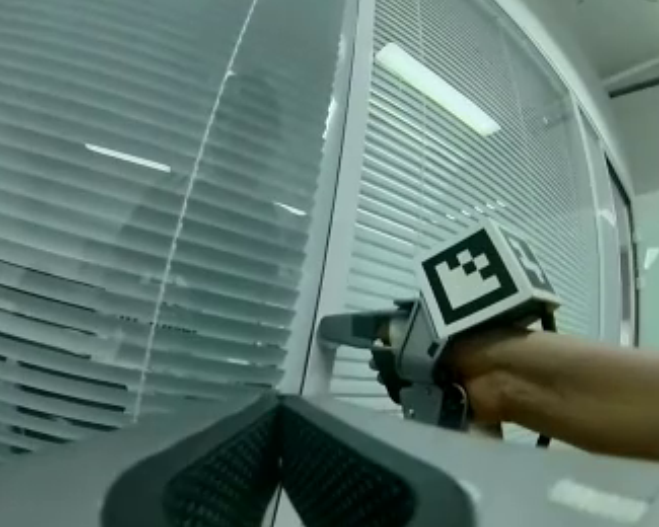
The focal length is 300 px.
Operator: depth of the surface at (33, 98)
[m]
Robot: 0.206 m
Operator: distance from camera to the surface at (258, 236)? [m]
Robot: 0.334 m
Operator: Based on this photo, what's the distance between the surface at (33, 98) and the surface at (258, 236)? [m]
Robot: 0.297 m
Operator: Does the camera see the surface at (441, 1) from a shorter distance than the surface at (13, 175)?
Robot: No
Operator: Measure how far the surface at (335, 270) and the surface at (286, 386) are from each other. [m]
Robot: 0.140 m
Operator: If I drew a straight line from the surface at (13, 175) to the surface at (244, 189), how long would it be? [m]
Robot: 0.246 m
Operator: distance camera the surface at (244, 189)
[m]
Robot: 0.331 m
